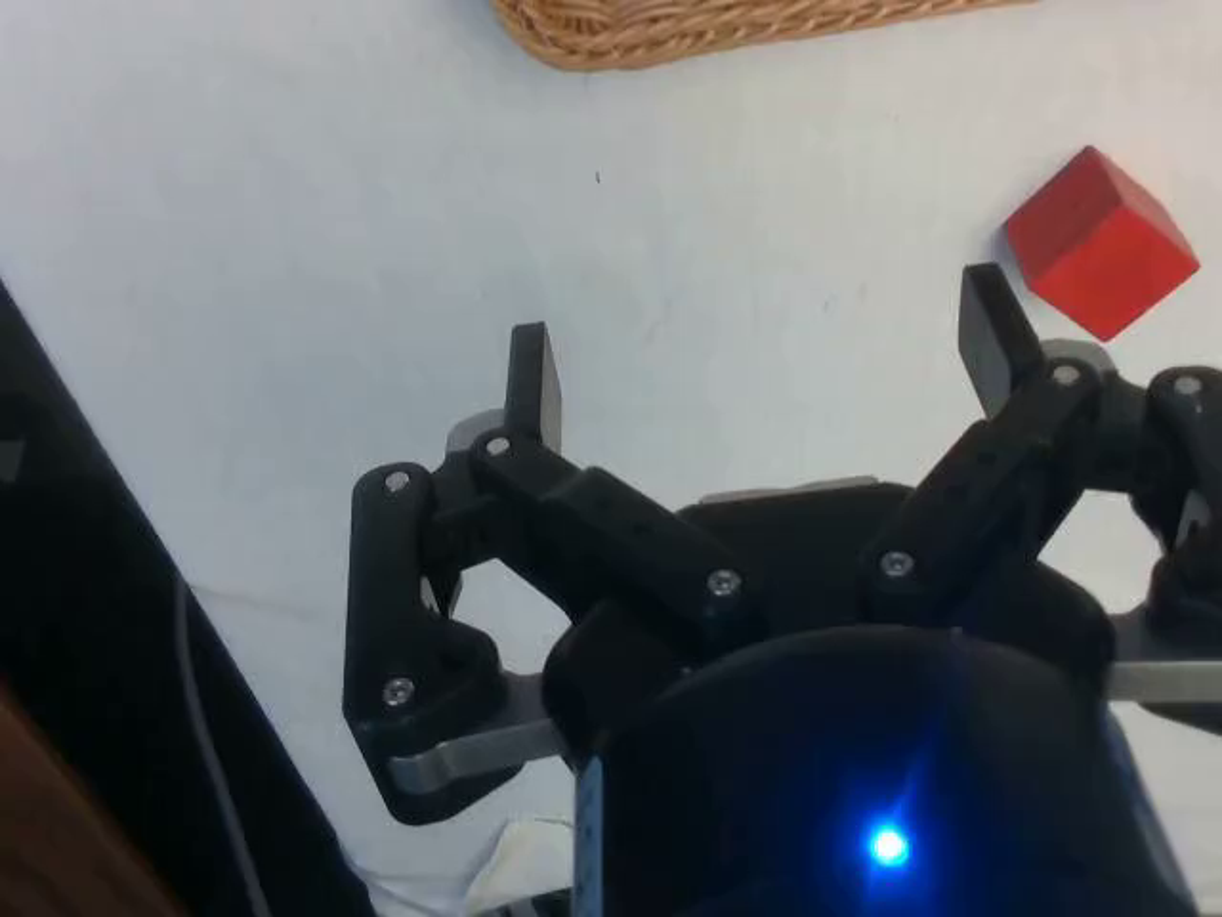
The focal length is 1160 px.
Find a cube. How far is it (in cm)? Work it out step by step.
Location: (1102, 241)
Endpoints: (1040, 187), (1151, 308)
Size in the image = sqrt((1151 - 1040)**2 + (308 - 187)**2) = 164 px
Real size ~ 6.8 cm
Depth = focal length * real size / size in the image = 1160 * 6.8 / 164 = 48.1 cm
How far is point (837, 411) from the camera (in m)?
0.586
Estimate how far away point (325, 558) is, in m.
0.672
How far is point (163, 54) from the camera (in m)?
0.467
